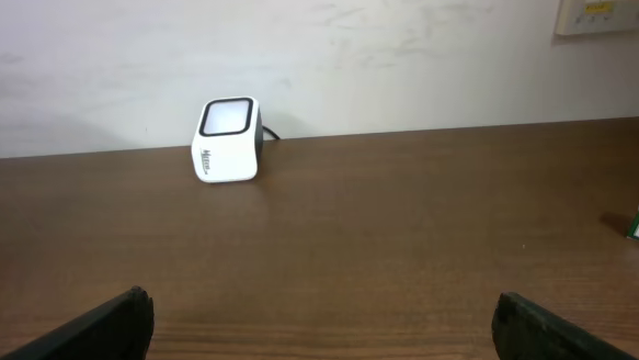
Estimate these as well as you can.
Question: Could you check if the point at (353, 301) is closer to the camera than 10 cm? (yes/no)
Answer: no

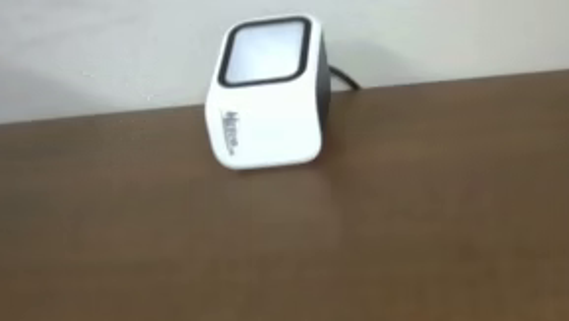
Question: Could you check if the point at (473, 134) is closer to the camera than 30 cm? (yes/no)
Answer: no

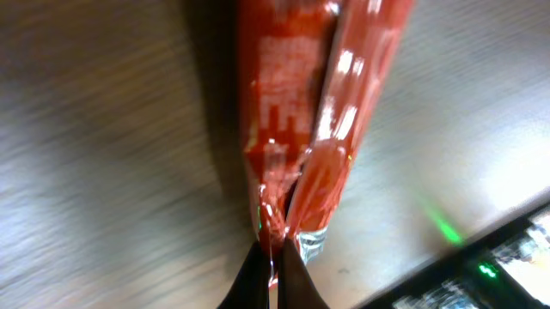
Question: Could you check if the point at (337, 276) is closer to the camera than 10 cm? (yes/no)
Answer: no

